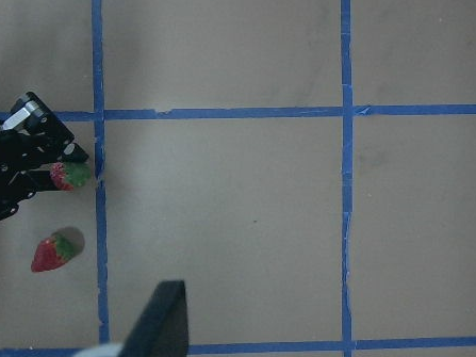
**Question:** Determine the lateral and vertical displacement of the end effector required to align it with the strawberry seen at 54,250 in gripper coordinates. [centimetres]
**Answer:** It's 24.4 cm to the left and 10.6 cm down in the gripper's frame.

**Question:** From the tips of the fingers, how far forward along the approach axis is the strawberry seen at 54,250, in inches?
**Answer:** 11.6 in more.

